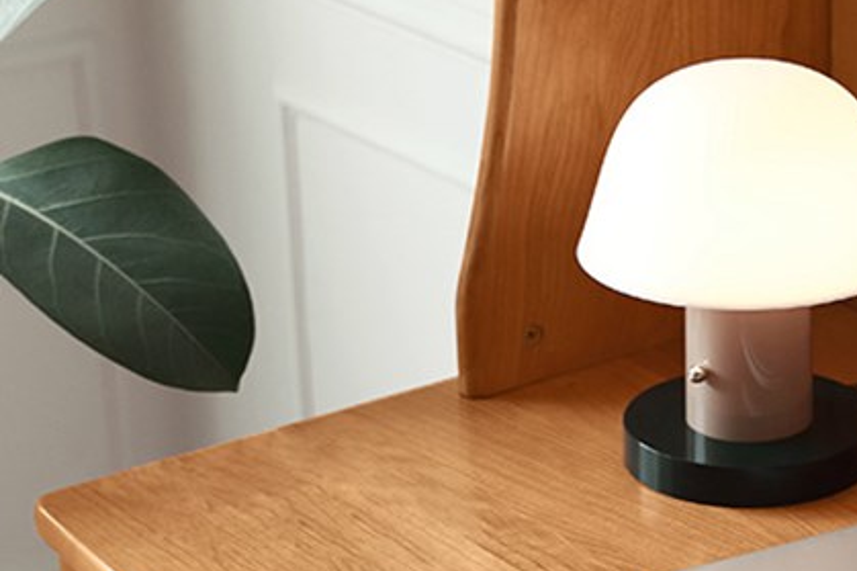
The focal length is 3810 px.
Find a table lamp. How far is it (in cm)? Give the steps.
Pixel: (745, 273)
Endpoints: (741, 60), (749, 502)
Span in pixels = √((749 - 741)² + (502 - 60)²) = 442 px
Physical span ≈ 22.3 cm
Distance from the camera = focal length × physical span / span in pixels = 3810 × 22.3 / 442 = 192.2 cm
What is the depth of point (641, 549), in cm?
190.5
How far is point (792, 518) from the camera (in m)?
1.940
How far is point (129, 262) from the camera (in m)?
2.022
